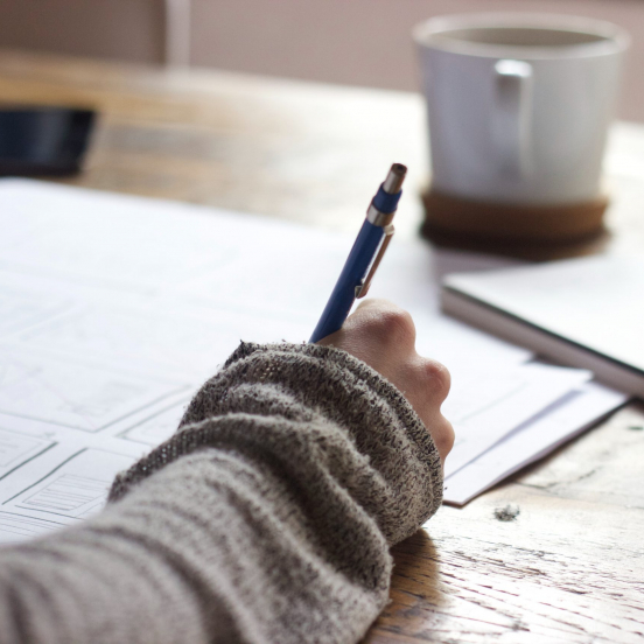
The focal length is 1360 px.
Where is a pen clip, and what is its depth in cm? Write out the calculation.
Location: (376, 263)
Edges: (358, 299), (392, 225)
Span in pixels = √((392 - 358)² + (299 - 225)²) = 81 px
Actual span ≈ 2.5 cm
Distance from the camera = focal length × actual span / span in pixels = 1360 × 2.5 / 81 = 42.0 cm
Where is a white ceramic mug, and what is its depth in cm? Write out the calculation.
Location: (518, 104)
Edges: (427, 106), (614, 102)
Span in pixels = √((614 - 427)² + (106 - 102)²) = 187 px
Actual span ≈ 8.9 cm
Distance from the camera = focal length × actual span / span in pixels = 1360 × 8.9 / 187 = 64.7 cm
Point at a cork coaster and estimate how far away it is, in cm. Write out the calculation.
Location: (512, 224)
Edges: (424, 222), (603, 226)
Span in pixels = √((603 - 424)² + (226 - 222)²) = 179 px
Actual span ≈ 8.8 cm
Distance from the camera = focal length × actual span / span in pixels = 1360 × 8.8 / 179 = 66.9 cm
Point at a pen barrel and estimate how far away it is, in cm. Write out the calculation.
Location: (349, 280)
Edges: (316, 341), (375, 225)
Span in pixels = √((375 - 316)² + (341 - 225)²) = 130 px
Actual span ≈ 4.0 cm
Distance from the camera = focal length × actual span / span in pixels = 1360 × 4.0 / 130 = 41.8 cm
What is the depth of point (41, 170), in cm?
78.0
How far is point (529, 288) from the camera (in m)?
0.565
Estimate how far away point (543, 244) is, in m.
0.668
